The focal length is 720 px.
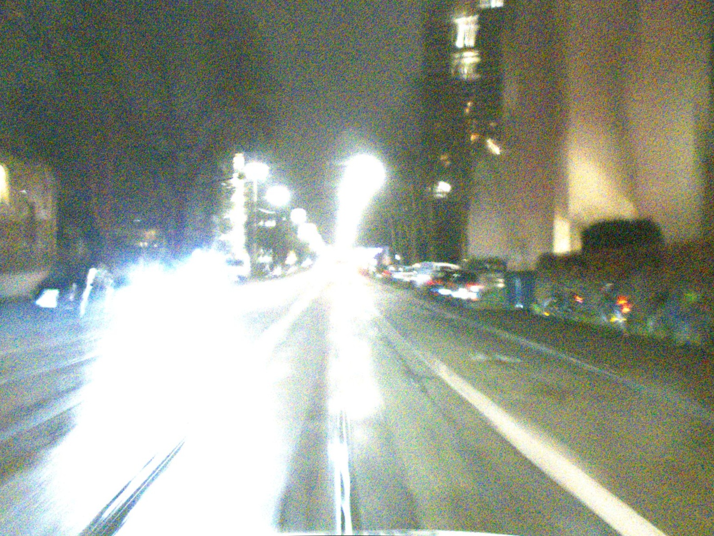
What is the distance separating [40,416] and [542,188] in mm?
49177

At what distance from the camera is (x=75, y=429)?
259 inches

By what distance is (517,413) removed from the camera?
763 cm

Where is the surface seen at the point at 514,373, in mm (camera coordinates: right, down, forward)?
(2298, 1458, 10540)

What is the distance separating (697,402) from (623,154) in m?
32.7

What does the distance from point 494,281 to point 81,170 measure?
16902 mm

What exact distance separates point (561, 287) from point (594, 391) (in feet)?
44.4

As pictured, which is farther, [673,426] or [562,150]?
[562,150]

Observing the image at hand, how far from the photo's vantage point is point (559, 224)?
45145mm

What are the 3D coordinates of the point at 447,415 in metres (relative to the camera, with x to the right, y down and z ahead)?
(0.94, 1.46, 7.54)

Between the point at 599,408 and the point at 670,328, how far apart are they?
24.8ft

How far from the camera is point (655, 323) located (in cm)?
1563

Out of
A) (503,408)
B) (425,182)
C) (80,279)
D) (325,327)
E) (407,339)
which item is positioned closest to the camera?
(503,408)

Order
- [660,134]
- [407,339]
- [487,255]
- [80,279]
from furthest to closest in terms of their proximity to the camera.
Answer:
[487,255], [660,134], [80,279], [407,339]

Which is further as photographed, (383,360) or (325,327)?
(325,327)

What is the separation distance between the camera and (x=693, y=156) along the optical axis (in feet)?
100

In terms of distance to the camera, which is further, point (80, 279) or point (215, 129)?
point (215, 129)

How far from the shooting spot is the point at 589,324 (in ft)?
54.3

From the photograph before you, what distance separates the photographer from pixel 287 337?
1500cm

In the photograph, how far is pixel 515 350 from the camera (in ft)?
45.3

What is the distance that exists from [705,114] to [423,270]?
21.0 meters

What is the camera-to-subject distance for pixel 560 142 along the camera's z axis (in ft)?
148

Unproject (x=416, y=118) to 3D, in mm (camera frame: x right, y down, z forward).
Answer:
(4422, -10655, 53959)
